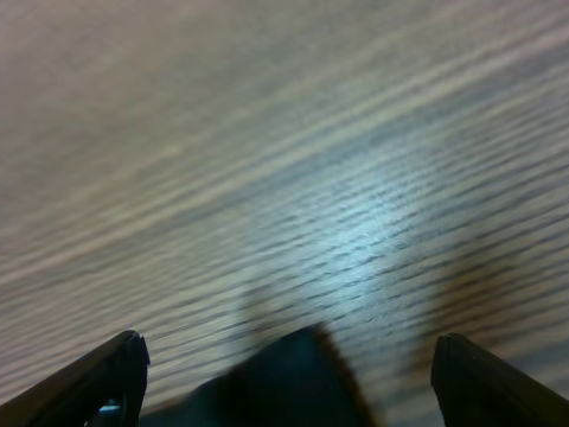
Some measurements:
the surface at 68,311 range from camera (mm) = 169
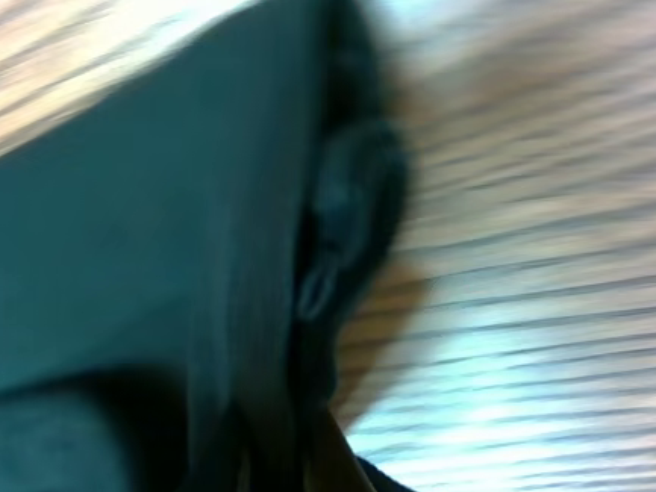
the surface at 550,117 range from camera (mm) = 118
